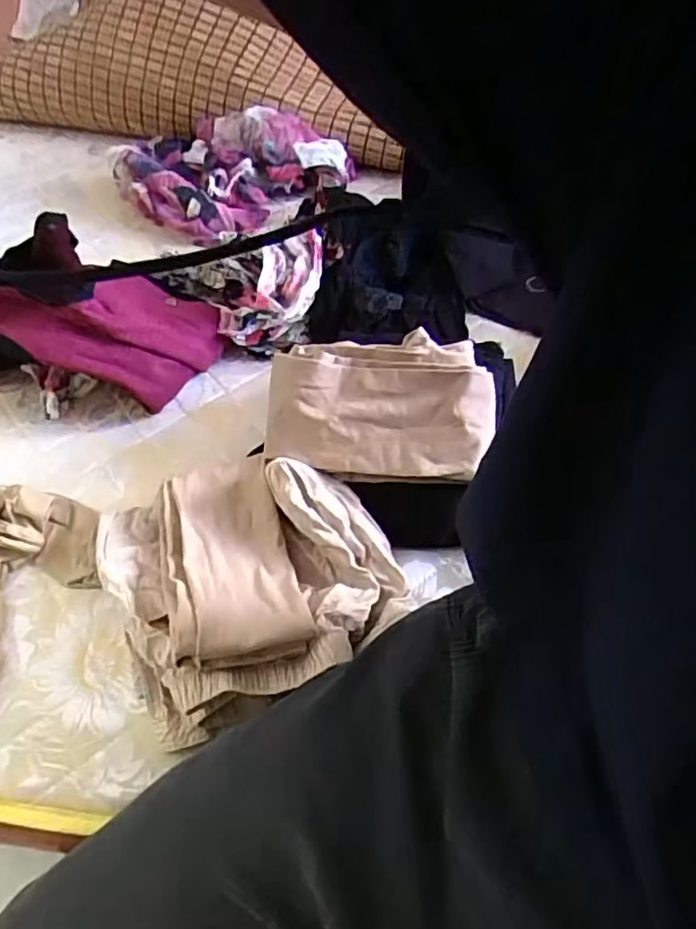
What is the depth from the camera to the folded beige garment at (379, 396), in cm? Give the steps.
Opposite edges: (267, 405), (495, 409)
True size parallel to the image plane ≈ 21.5 cm
Apparent size = √((495 − 267)² + (409 − 405)²) = 228 px
Focal length ≈ 620 px
Depth = focal length × true size / apparent size = 620 × 21.5 / 228 = 58.5 cm
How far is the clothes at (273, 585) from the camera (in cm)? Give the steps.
Opposite edges: (136, 678), (388, 541)
True size parallel to the image plane ≈ 26.3 cm
Apparent size = √((388 − 136)² + (678 − 541)²) = 287 px
Depth = focal length × true size / apparent size = 620 × 26.3 / 287 = 56.8 cm
